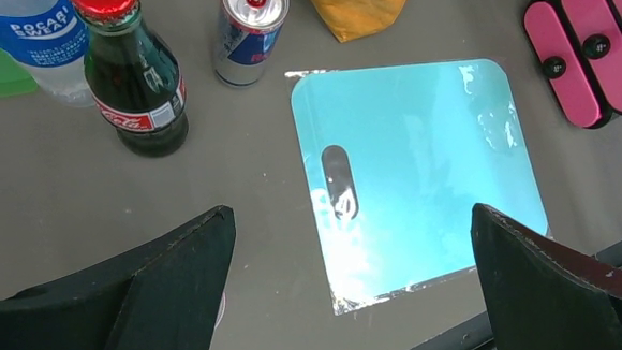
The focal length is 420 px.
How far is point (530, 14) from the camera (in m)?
0.573
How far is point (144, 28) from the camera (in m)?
0.218
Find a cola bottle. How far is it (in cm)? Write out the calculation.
Pixel: (129, 63)
Edge pixels: (85, 78), (162, 40)
Apparent span = √((162 − 85)² + (78 − 40)²) = 86 px
Actual span ≈ 5.1 cm
Depth = focal length × actual span / apparent span = 420 × 5.1 / 86 = 24.9 cm
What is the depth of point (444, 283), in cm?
47.9
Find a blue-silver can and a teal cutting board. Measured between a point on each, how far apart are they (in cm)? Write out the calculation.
Blue-silver can: pixel (249, 25), depth ≈ 32.0 cm
Teal cutting board: pixel (413, 176), depth ≈ 49.1 cm
Offset across the image ≈ 19.5 cm
Depth offset = 49.1 − 32.0 = 17.1 cm
Straight-line distance = √(offset across the image² + depth offset²) = √(19.5² + 17.1²) = 25.9 cm
